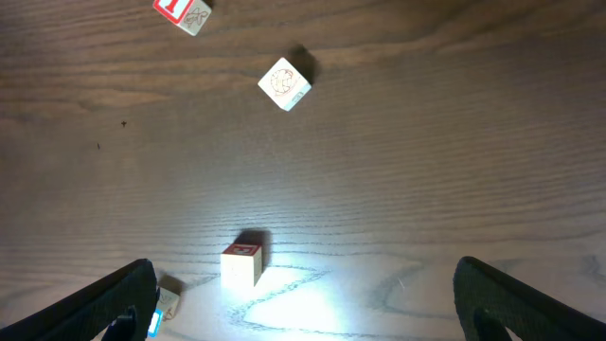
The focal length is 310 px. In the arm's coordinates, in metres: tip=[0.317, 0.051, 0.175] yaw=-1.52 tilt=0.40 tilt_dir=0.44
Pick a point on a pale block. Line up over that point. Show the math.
Pale block: pixel (285, 85)
Going straight down, the gripper lands at: (333, 195)
Gap right in the image ≈ -0.037 m
Gap up in the image ≈ 0.093 m
Image right, in the arm's axes = (cos(yaw), sin(yaw)) = (cos(-1.52), sin(-1.52)) = (0.051, -0.999)
Image up, in the arm's axes = (-sin(yaw), cos(yaw)) = (0.999, 0.051)
Move = gap right · image right + gap up · image up = -0.037 · (0.051, -0.999) + 0.093 · (0.999, 0.051) = (0.091, 0.042) m
New position = tip + move = (0.317, 0.051) + (0.091, 0.042) = (0.408, 0.093) m
Length of the move = √(0.091² + 0.042²) = 0.100 m
Lined up before moving (within 0.02 m)? 0.100 ≥ 0.02, so no
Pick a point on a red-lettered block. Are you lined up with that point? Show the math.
Red-lettered block: pixel (186, 13)
Going straight down, the gripper lands at: (333, 195)
Gap right in the image ≈ -0.123 m
Gap up in the image ≈ 0.156 m
Image right, in the arm's axes = (cos(yaw), sin(yaw)) = (cos(-1.52), sin(-1.52)) = (0.051, -0.999)
Image up, in the arm's axes = (-sin(yaw), cos(yaw)) = (0.999, 0.051)
Move = gap right · image right + gap up · image up = -0.123 · (0.051, -0.999) + 0.156 · (0.999, 0.051) = (0.150, 0.131) m
New position = tip + move = (0.317, 0.051) + (0.150, 0.131) = (0.467, 0.182) m
Length of the move = √(0.150² + 0.131²) = 0.199 m
Lined up (within 0.02 m)? 0.199 ≥ 0.02, so no
